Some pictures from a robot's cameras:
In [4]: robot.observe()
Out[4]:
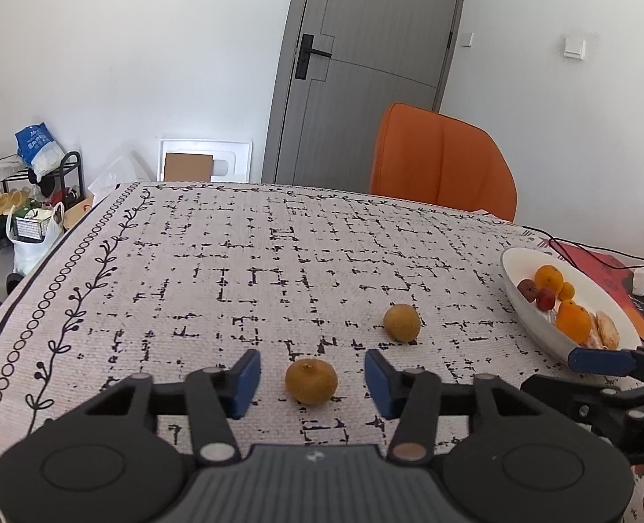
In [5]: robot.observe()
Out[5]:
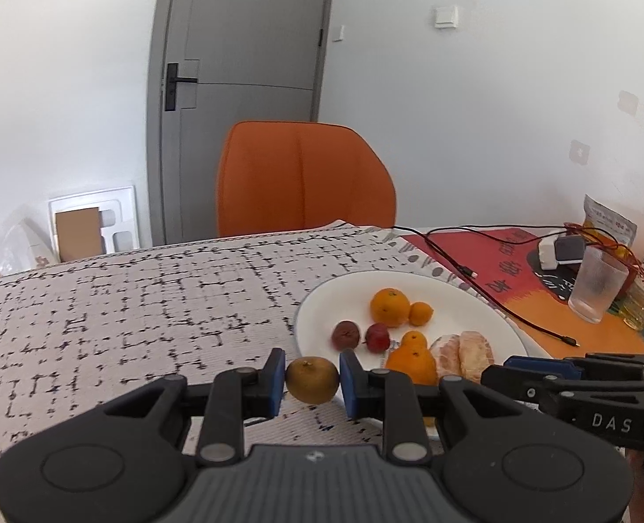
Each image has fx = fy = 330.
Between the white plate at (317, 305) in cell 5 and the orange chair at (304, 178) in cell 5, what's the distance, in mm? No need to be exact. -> 563 mm.
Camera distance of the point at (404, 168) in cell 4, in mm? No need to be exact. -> 701 mm.
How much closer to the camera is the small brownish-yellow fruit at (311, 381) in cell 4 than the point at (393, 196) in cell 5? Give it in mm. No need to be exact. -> 679 mm.
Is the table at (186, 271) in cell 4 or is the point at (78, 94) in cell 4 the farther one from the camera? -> The point at (78, 94) in cell 4.
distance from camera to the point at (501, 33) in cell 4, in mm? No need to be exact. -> 1051 mm.
